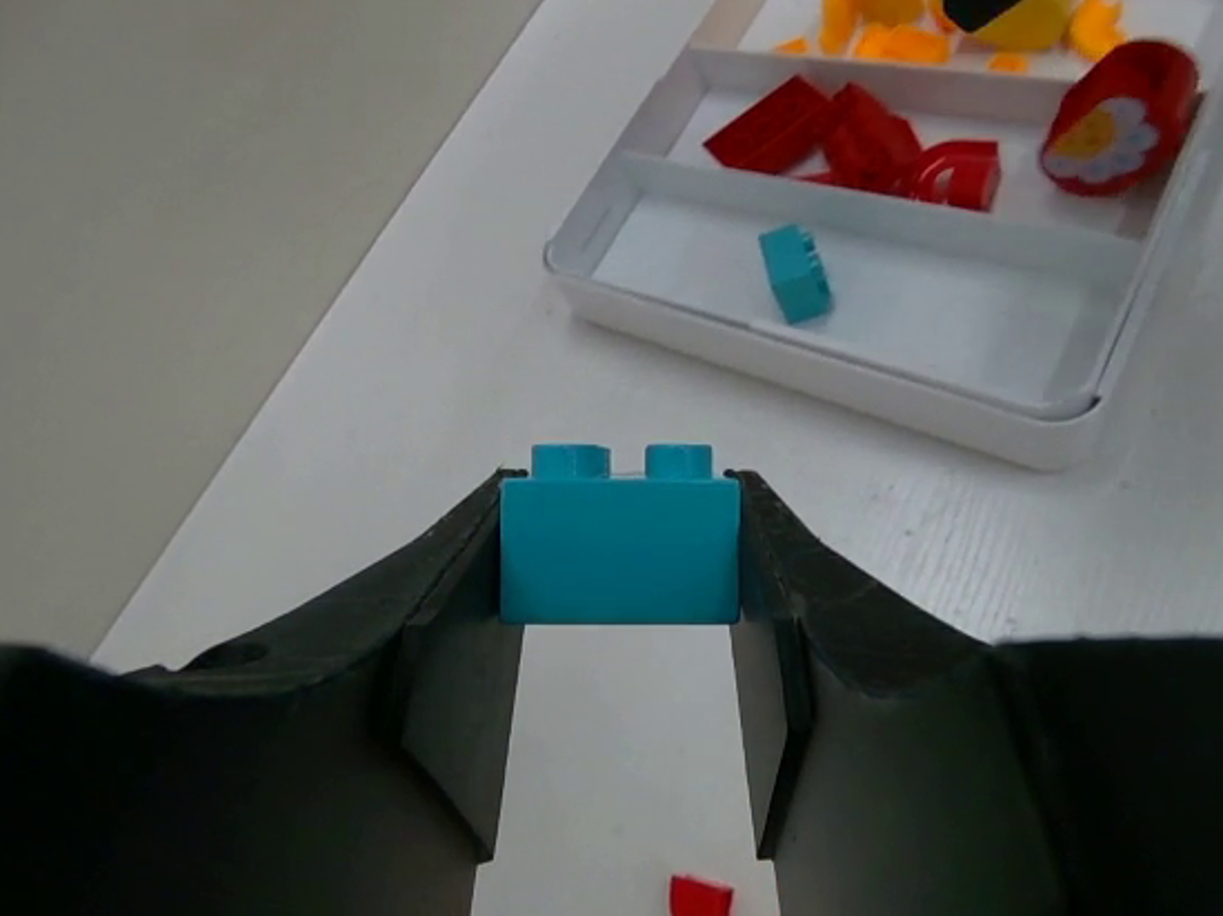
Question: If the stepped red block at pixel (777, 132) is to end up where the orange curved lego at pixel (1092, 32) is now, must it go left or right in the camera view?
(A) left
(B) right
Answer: (B) right

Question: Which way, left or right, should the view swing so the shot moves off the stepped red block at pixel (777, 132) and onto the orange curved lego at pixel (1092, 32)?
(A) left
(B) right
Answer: (B) right

